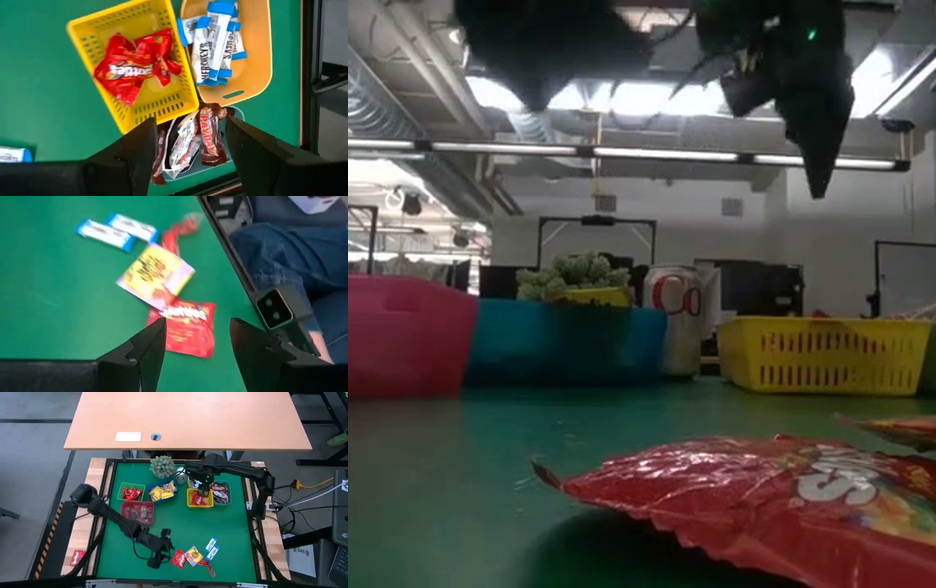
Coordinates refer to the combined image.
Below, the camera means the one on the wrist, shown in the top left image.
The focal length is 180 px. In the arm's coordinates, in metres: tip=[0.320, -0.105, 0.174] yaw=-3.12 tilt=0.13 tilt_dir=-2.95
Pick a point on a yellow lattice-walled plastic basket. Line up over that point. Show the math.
Yellow lattice-walled plastic basket: pixel (97, 28)
Spot straight below the gripper: (167, 76)
Error right in the picture ~ -0.087 m
Error up in the picture ~ 0.063 m
Picture right, in the arm's axes = (cos(yaw), sin(yaw)) = (cos(-3.12), sin(-3.12)) = (-1.000, -0.022)
Picture up, in the arm's axes = (-sin(yaw), cos(yaw)) = (0.022, -1.000)
Move = error right * picture right + error up * picture up = -0.087 * (-1.000, -0.022) + 0.063 * (0.022, -1.000) = (0.088, -0.061) m
Target = tip + move = (0.320, -0.105) + (0.088, -0.061) = (0.408, -0.166) m
Length of the move = sqrt(0.088**2 + (-0.061)**2) = 0.107 m
Lined up already (within 0.02 m)? 0.107 >= 0.02, so no
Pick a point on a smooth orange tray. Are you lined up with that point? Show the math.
Smooth orange tray: pixel (258, 60)
Spot straight below the gripper: (167, 76)
Error right in the picture ~ 0.132 m
Error up in the picture ~ 0.021 m
Picture right, in the arm's axes = (cos(yaw), sin(yaw)) = (cos(-3.12), sin(-3.12)) = (-1.000, -0.022)
Picture up, in the arm's axes = (-sin(yaw), cos(yaw)) = (0.022, -1.000)
Move = error right * picture right + error up * picture up = 0.132 * (-1.000, -0.022) + 0.021 * (0.022, -1.000) = (-0.132, -0.024) m
Target = tip + move = (0.320, -0.105) + (-0.132, -0.024) = (0.188, -0.129) m
Length of the move = sqrt((-0.132)**2 + (-0.024)**2) = 0.134 m
Lined up (within 0.02 m)? 0.134 >= 0.02, so no
